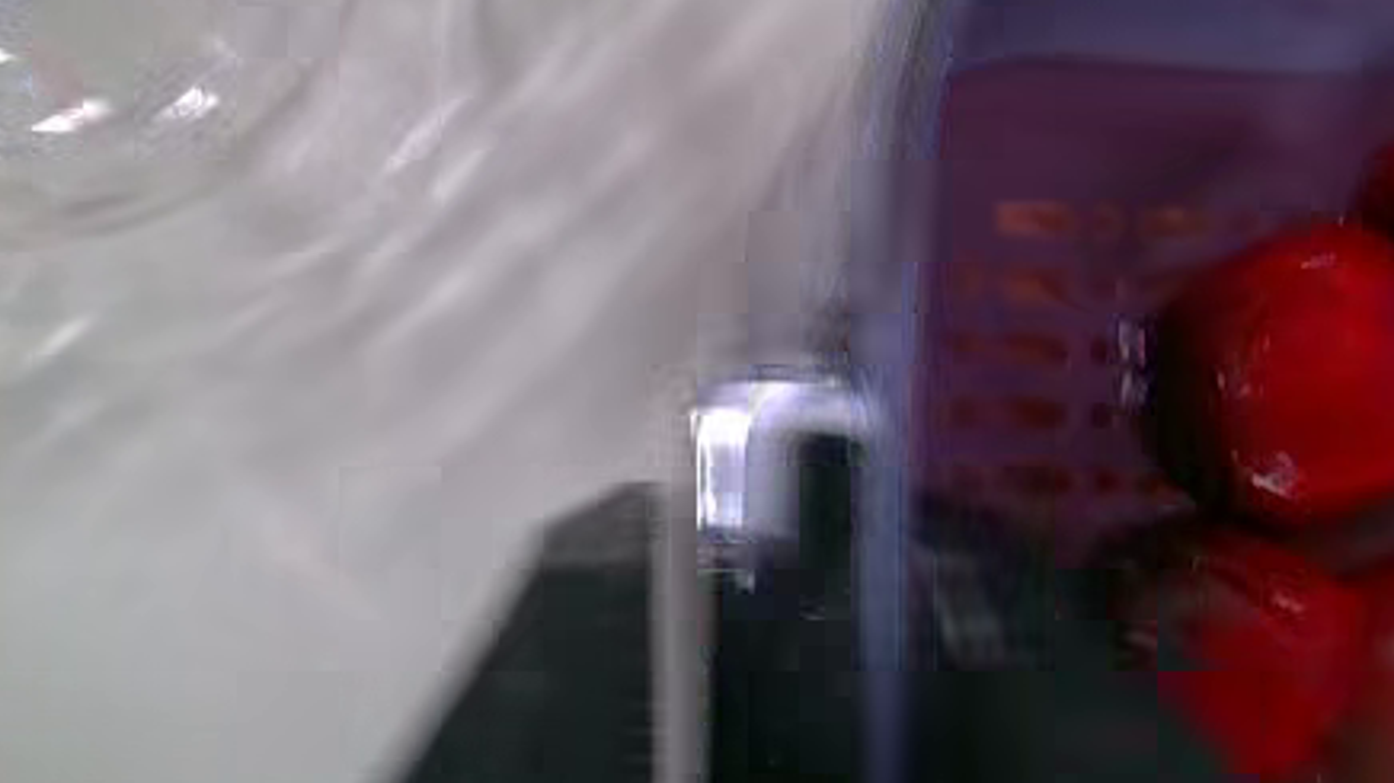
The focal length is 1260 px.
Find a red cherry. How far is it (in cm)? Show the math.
Location: (1296, 407)
Endpoints: (1243, 253), (1346, 512)
Span in the image = √((1346 - 1243)² + (512 - 253)²) = 279 px
True span ≈ 2.9 cm
Depth = focal length × true span / span in the image = 1260 × 2.9 / 279 = 13.1 cm
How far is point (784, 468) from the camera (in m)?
0.081
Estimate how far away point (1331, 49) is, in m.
0.138
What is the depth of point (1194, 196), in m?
0.138
